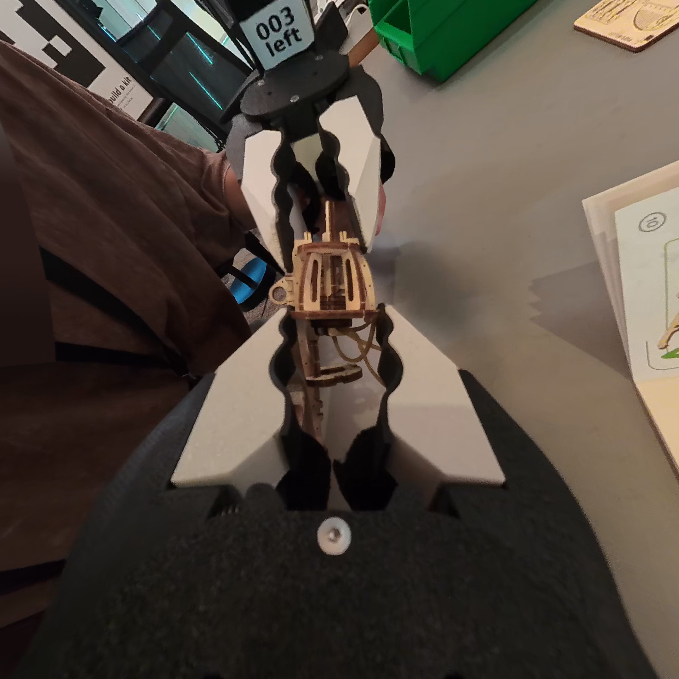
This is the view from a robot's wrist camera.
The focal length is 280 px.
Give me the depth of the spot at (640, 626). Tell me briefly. Estimated at 10.7 centimetres.
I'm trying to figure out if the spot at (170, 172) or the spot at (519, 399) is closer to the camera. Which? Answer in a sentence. The spot at (519, 399) sits closer.
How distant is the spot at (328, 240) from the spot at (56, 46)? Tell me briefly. Somewhere around 66.3 centimetres.
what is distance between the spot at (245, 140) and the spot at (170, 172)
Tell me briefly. Estimated: 18.9 centimetres.
